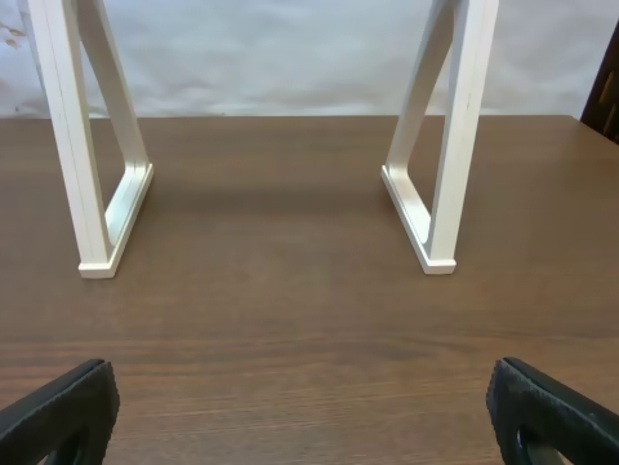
Check which of the surface at (326, 216) and the surface at (436, 420) is farther from the camera. The surface at (326, 216).
At what distance from the camera does the surface at (111, 299) appear? Roughly is fine. Write numbers in words. Thirty-two centimetres.
The surface at (397, 420) — depth? Roughly is fine. Write numbers in words. Twenty-six centimetres.
Which is closer to where the photo was taken from, the surface at (230, 335) or the surface at (179, 413)? The surface at (179, 413).
From the camera, how far is the surface at (302, 344)? Roughly is fine. Write numbers in words. Thirty centimetres.
